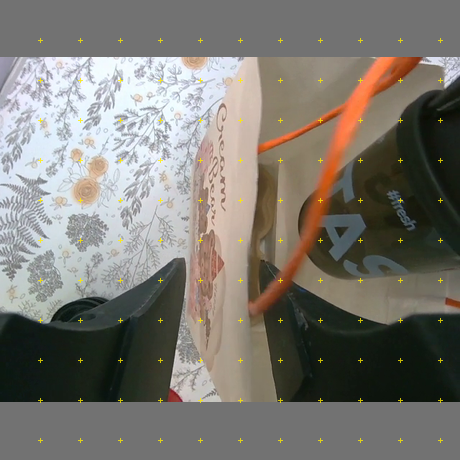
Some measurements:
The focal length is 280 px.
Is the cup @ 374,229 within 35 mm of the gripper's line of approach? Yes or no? no
